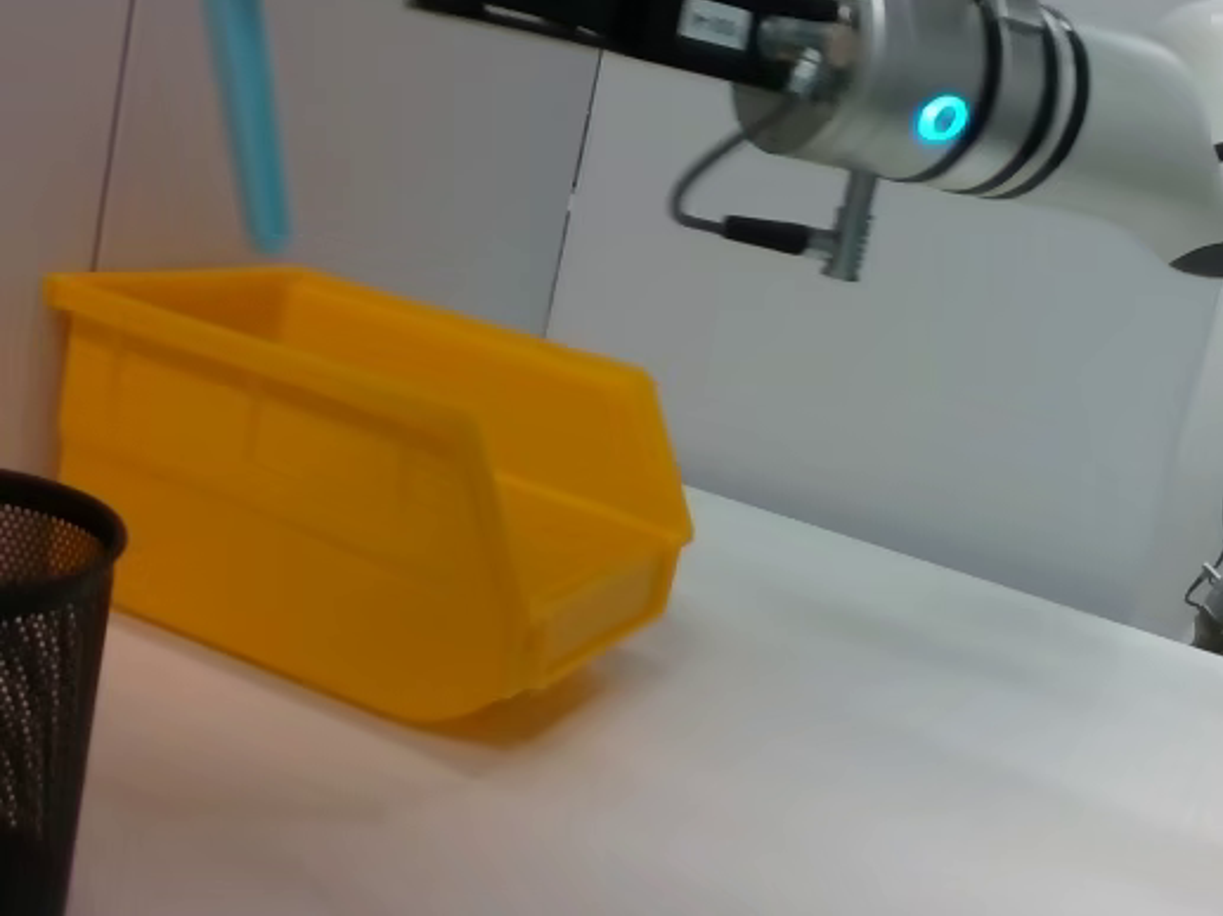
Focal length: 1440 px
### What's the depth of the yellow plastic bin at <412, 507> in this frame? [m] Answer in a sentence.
From the viewpoint of this photo, the yellow plastic bin at <412, 507> is 0.481 m away.

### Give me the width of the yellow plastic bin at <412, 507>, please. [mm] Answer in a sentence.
For the yellow plastic bin at <412, 507>, the width is 237 mm.

